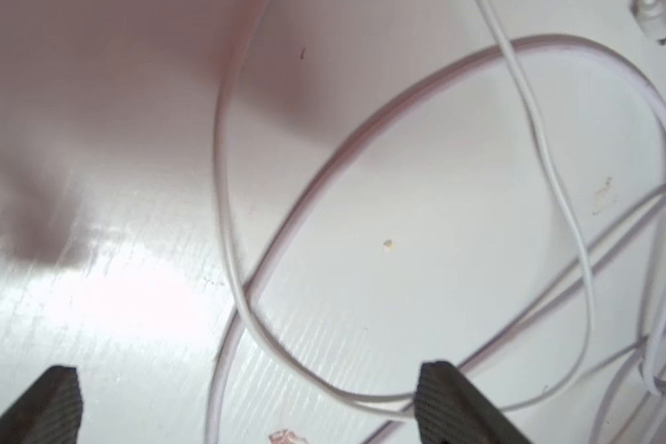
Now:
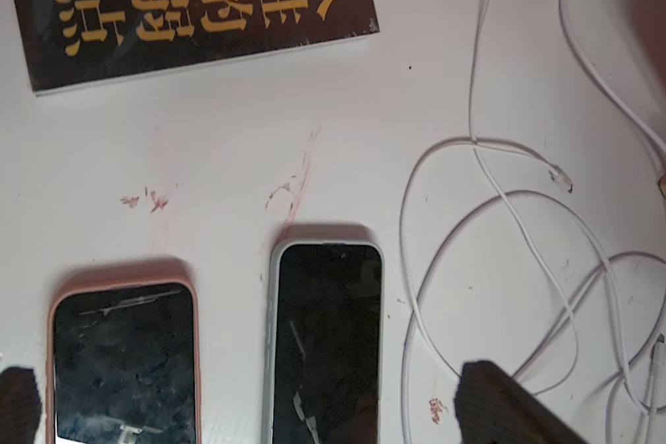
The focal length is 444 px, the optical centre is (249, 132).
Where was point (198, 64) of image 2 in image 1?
out of view
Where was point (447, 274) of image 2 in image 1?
[337, 220]
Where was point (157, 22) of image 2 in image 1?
out of view
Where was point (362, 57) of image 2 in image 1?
out of view
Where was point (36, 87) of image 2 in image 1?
out of view
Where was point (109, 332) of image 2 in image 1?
out of view
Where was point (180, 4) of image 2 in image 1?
out of view
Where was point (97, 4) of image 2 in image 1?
out of view
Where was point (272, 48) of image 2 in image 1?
out of view
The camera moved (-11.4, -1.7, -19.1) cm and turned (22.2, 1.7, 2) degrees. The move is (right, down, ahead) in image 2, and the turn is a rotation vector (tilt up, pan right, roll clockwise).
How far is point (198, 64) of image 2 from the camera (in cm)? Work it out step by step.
Match in image 1: out of view, so can't triangulate
Depth ≈ 24.9 cm
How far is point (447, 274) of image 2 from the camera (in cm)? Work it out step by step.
Match in image 1: (337, 220)
Lens distortion: small, but non-square pixels can throw off triangulation
Depth ≈ 31.2 cm
